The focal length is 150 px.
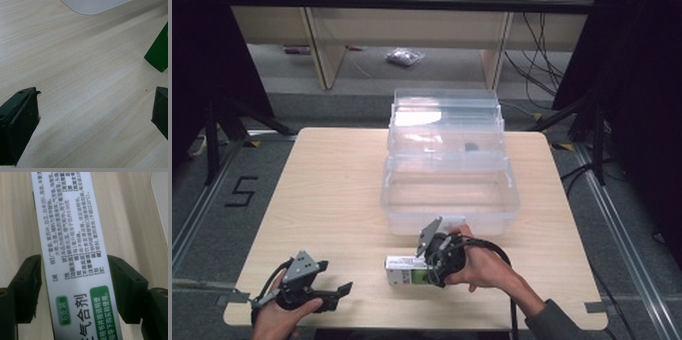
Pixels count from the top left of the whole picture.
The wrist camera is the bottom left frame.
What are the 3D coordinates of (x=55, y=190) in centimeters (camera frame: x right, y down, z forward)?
(-1.2, -2.8, 6.4)

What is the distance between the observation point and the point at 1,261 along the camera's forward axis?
0.463 ft

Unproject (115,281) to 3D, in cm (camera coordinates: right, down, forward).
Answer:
(1.7, 1.4, 8.7)

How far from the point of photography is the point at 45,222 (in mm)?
62

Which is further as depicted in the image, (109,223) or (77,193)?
(109,223)

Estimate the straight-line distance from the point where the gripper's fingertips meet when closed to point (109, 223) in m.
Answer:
0.078

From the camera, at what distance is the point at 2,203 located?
146mm

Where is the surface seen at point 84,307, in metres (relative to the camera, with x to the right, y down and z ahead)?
(0.000, 0.020, 0.061)

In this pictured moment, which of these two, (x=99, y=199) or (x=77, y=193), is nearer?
(x=77, y=193)

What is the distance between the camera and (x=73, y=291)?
6.1 centimetres

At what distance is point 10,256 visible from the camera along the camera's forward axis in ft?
0.470

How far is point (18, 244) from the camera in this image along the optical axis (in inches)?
5.74

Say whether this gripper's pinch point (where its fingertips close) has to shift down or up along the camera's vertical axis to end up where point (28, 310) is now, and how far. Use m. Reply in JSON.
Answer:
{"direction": "down", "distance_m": 0.017}

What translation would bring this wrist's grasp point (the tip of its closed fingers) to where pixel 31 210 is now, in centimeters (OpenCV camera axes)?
(-4.4, -5.7, 4.0)

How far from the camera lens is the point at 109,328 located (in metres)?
0.063

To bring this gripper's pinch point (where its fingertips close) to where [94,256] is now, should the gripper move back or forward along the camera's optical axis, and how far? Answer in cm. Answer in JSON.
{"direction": "back", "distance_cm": 4.8}

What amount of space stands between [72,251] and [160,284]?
0.138 meters

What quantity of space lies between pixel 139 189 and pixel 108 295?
0.152m

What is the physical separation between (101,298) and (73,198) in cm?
4.4

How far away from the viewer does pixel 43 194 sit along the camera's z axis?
6.3 cm

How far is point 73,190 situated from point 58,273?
0.036 metres

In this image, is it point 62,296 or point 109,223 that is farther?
point 109,223

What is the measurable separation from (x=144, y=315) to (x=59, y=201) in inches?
2.52

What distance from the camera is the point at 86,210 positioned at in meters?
0.066
